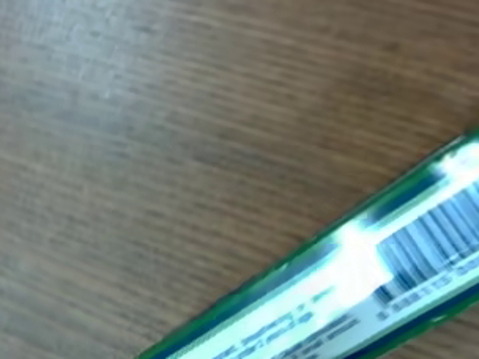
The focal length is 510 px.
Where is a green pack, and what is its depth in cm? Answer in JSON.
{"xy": [358, 282], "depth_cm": 8.4}
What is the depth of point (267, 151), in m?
0.12
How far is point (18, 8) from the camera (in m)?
0.13
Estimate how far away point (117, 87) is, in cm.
12.7
